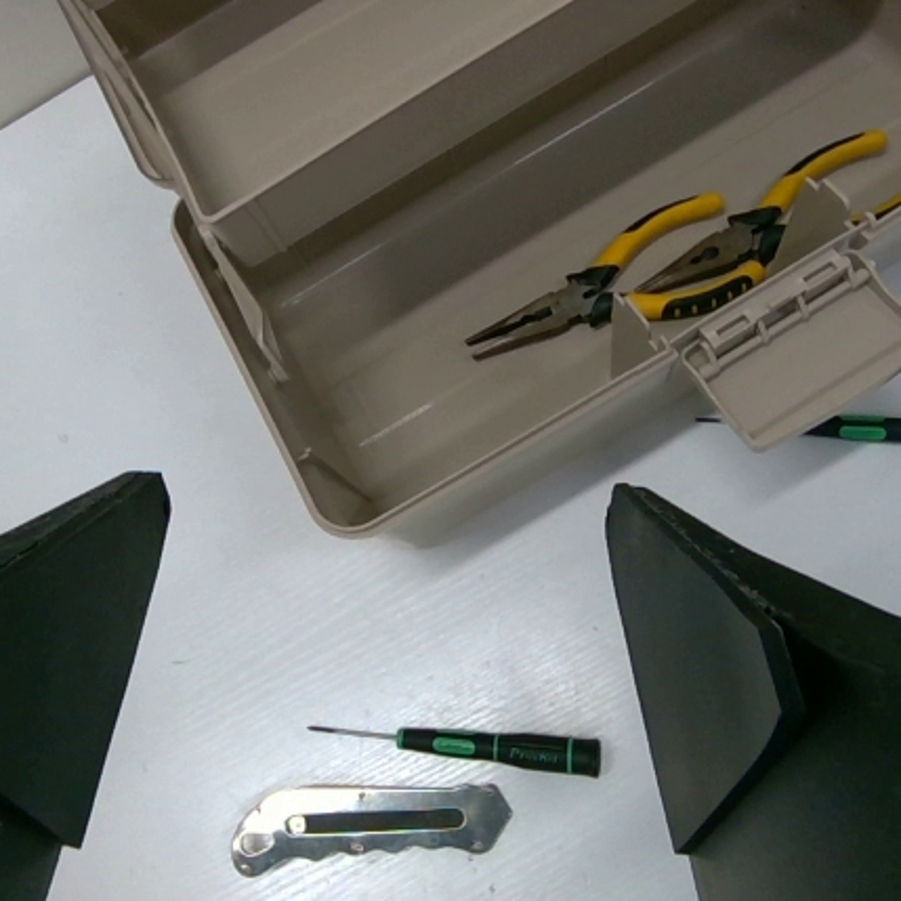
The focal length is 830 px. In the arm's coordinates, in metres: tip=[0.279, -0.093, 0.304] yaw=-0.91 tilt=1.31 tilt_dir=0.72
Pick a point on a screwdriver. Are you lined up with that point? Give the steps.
Screwdriver: at (536, 752)
Where the gripper would land if it went straight down: (529, 674)
Gap right in the picture ≈ 0.003 m
Gap up in the picture ≈ -0.037 m
Picture right, in the arm's axes = (cos(yaw), sin(yaw)) = (cos(-0.91), sin(-0.91)) = (0.614, -0.790)
Picture up, in the arm's axes = (-sin(yaw), cos(yaw)) = (0.790, 0.614)
Move = gap right * picture right + gap up * picture up = 0.003 * (0.614, -0.790) + (-0.037) * (0.790, 0.614) = (-0.027, -0.025) m
Goal = tip + move = (0.279, -0.093) + (-0.027, -0.025) = (0.252, -0.118) m
Length of the move = sqrt((-0.027)^2 + (-0.025)^2) = 0.037 m
Lined up (within 0.02 m)? 0.037 >= 0.02, so no
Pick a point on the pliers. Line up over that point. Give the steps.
Pliers: at (723, 265)
Where the gripper would land if it went straight down: (529, 674)
Gap right in the picture ≈ 0.119 m
Gap up in the picture ≈ 0.210 m
Picture right, in the arm's axes = (cos(yaw), sin(yaw)) = (cos(-0.91), sin(-0.91)) = (0.614, -0.790)
Picture up, in the arm's axes = (-sin(yaw), cos(yaw)) = (0.790, 0.614)
Move = gap right * picture right + gap up * picture up = 0.119 * (0.614, -0.790) + 0.210 * (0.790, 0.614) = (0.239, 0.035) m
Goal = tip + move = (0.279, -0.093) + (0.239, 0.035) = (0.518, -0.058) m
Length of the move = sqrt(0.239^2 + 0.035^2) = 0.242 m
Lined up to begin with (within 0.02 m)? 0.242 >= 0.02, so no
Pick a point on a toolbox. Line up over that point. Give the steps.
Toolbox: at (410, 101)
Where the gripper would land if it went straight down: (529, 674)
Gap right in the picture ≈ -0.023 m
Gap up in the picture ≈ 0.214 m
Picture right, in the arm's axes = (cos(yaw), sin(yaw)) = (cos(-0.91), sin(-0.91)) = (0.614, -0.790)
Picture up, in the arm's axes = (-sin(yaw), cos(yaw)) = (0.790, 0.614)
Move = gap right * picture right + gap up * picture up = -0.023 * (0.614, -0.790) + 0.214 * (0.790, 0.614) = (0.155, 0.150) m
Goal = tip + move = (0.279, -0.093) + (0.155, 0.150) = (0.434, 0.057) m
Length of the move = sqrt(0.155^2 + 0.150^2) = 0.216 m
Lined up to begin with (within 0.02 m)? 0.216 >= 0.02, so no
